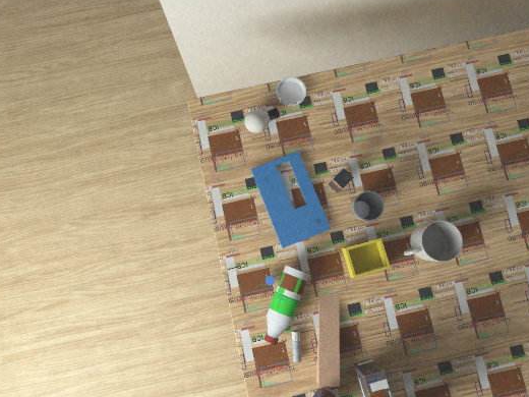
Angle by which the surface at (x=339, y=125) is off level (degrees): 0
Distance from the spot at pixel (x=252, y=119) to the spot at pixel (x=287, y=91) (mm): 128
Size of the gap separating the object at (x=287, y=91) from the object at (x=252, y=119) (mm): 23
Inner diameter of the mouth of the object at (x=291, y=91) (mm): 65
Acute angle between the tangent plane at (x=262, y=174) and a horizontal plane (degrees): 2
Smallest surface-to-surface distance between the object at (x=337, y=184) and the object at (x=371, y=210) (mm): 34
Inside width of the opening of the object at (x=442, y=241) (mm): 85
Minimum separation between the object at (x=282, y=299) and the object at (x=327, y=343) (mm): 45
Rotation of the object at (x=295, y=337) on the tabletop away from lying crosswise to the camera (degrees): 88
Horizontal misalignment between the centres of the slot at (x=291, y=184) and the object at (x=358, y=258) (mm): 235
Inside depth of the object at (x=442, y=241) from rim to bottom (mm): 69
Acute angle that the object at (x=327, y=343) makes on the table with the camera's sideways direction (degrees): 87
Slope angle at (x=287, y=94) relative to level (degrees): 1
